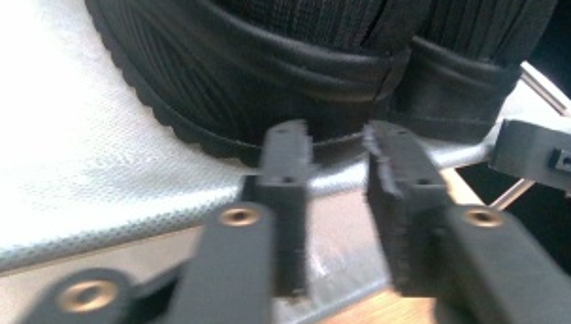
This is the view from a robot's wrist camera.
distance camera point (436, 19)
~0.169 m

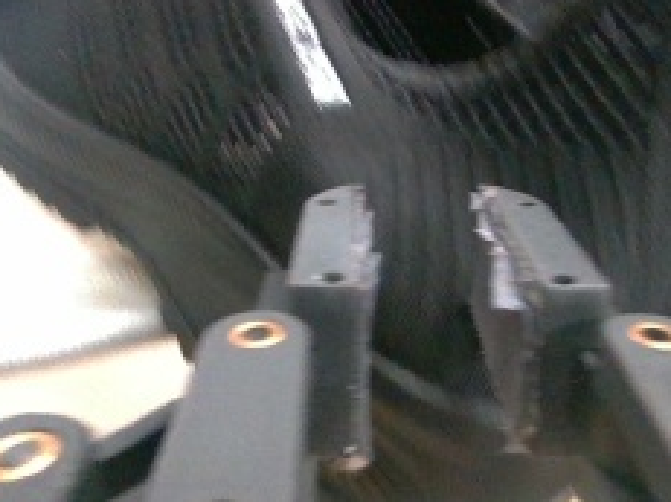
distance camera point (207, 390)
~0.064 m

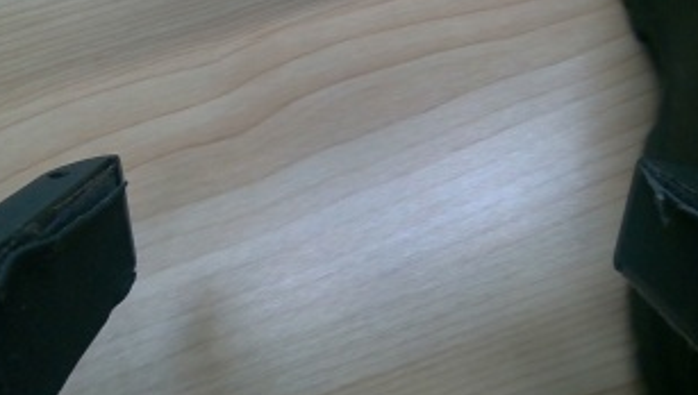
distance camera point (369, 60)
~0.148 m

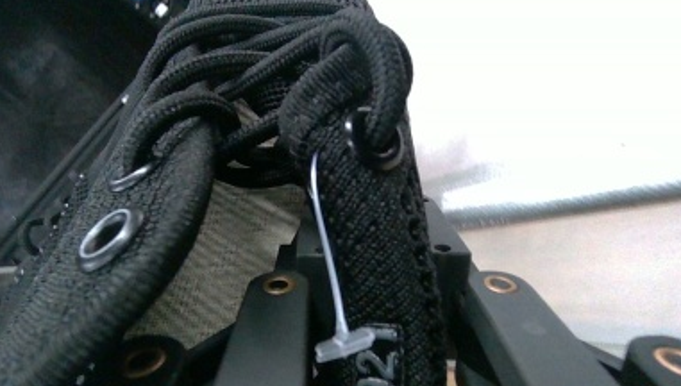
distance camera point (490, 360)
~0.063 m

